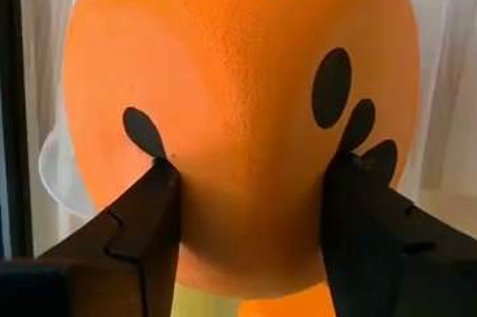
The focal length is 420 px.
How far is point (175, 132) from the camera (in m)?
0.090
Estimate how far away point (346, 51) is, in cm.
8.9
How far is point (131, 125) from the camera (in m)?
0.101
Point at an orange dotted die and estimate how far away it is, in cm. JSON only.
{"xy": [230, 56], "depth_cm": 8.0}
